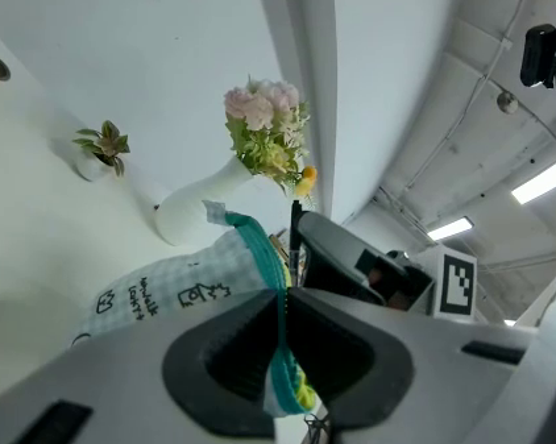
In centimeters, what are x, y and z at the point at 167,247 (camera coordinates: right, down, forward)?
(-19.9, 4.9, 33.8)

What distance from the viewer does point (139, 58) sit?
0.332 m

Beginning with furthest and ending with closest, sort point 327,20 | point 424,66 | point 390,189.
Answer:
point 390,189 > point 424,66 > point 327,20

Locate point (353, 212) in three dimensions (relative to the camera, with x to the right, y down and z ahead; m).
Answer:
(1.694, -0.185, 4.285)

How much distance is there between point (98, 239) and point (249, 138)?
24.2 cm

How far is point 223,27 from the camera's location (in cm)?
38.4

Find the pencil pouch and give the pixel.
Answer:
(173, 286)

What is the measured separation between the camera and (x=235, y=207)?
1.228 m

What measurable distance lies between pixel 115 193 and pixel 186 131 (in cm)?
40.9

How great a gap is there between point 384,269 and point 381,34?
3.156 ft

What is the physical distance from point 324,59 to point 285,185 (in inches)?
23.17

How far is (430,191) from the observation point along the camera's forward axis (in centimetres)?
303.9

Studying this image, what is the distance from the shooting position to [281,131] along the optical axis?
0.265 meters

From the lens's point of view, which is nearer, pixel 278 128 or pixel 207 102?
pixel 278 128

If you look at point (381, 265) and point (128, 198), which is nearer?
point (381, 265)

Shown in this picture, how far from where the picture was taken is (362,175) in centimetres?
218.7

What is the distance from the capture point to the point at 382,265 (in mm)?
154

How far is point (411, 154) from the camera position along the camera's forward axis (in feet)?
9.033
